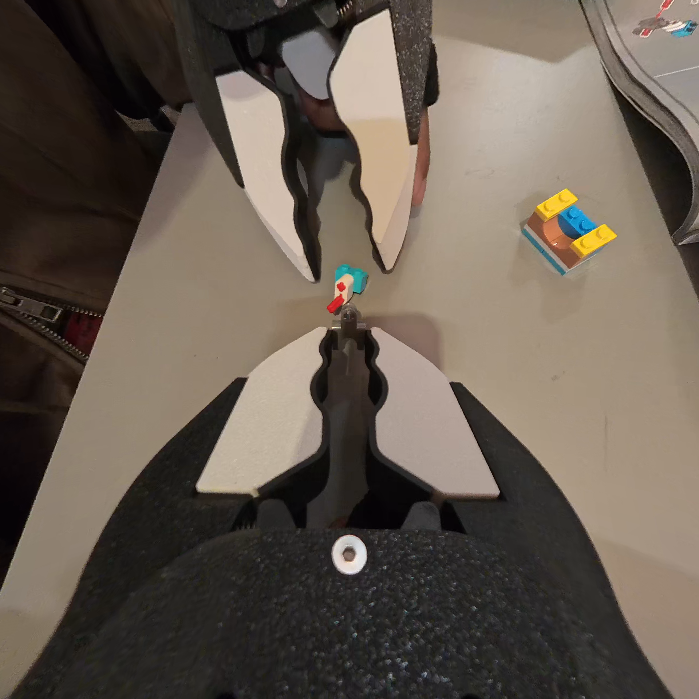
* **the small assembly at [350, 283] ↔ the open instruction booklet at [662, 94] distance:** 17.9 centimetres.
* **3D dist point [337, 316] to point [276, 502]:** 11.7 centimetres.
* **camera range to the small assembly at [350, 283]:** 15.7 centimetres.
* **range to the open instruction booklet at [662, 94]:** 14.5 centimetres.
* **camera range to point [177, 439]:** 7.3 centimetres.
* **depth of point [624, 486]:** 12.4 centimetres.
